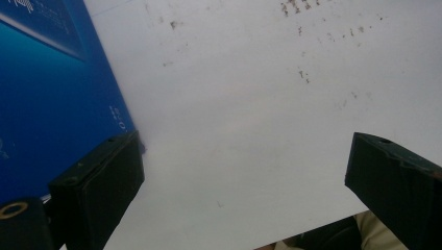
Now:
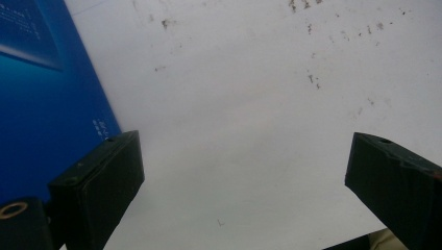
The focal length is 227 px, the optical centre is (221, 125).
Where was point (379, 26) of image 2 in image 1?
[361, 29]
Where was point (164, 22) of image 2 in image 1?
[172, 23]
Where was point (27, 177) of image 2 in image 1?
[62, 143]
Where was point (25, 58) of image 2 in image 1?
[59, 48]
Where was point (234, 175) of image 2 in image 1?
[232, 160]
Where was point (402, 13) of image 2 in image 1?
[380, 18]
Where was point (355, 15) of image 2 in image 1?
[340, 19]
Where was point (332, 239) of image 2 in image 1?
[321, 219]
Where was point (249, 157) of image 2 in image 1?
[246, 144]
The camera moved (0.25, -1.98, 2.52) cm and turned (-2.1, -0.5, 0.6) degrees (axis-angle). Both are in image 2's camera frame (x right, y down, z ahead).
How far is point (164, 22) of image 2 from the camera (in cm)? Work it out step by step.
Same point in image 1: (172, 23)
Lens distortion: small
Without the rotation = (172, 23) rotated by (2.1, 0.5, -0.6) degrees = (172, 14)
Parallax in x = 172 - 164 = 8 px, too small to triangulate
Estimated depth ≈ 21.1 cm
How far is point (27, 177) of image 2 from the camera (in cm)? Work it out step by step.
Same point in image 1: (62, 143)
Lens distortion: small
Without the rotation = (62, 143) rotated by (2.1, 0.5, -0.6) degrees = (65, 136)
Parallax in y = 136 - 177 = -41 px
Pixels from centre = 136 - 125 = 11 px
Depth = (focal length × move down - pixels from centre × move ahead) / parallax = (227 × (-1.98) - 11 × 2.52) / (-41) = (-449.46 - 27.72) / (-41) = -477.18 / (-41) = 11.6 cm
